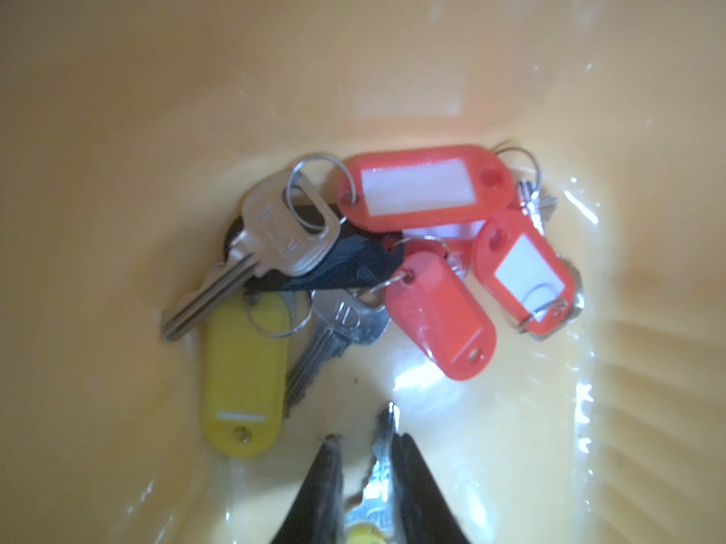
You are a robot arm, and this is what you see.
To reach the yellow-tagged key @ x=247, y=357, the red-tagged key @ x=434, y=308 would have to move horizontally in the image, toward the left.
Compared with the black-tagged key @ x=361, y=261, the yellow-tagged key @ x=247, y=357 sits to the left in the photo.
Toward the yellow-tagged key @ x=247, y=357, the black-tagged key @ x=361, y=261 must move in the image in this vertical direction: down.
